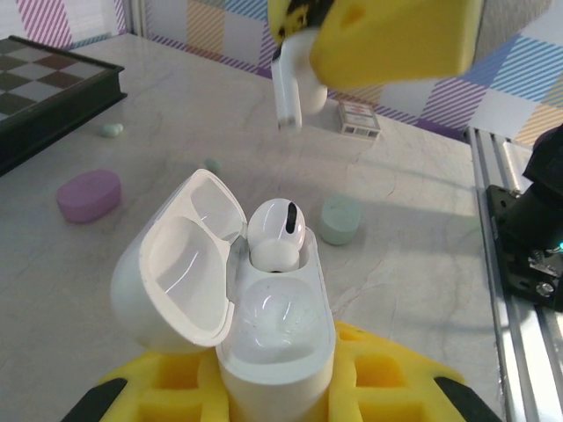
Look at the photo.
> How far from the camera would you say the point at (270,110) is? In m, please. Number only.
0.559
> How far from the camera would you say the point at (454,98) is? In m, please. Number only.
0.639
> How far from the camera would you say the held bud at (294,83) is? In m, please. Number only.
0.088
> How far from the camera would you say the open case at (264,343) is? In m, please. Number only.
0.058
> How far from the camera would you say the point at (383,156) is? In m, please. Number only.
0.510
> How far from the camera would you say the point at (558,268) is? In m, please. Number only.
0.370
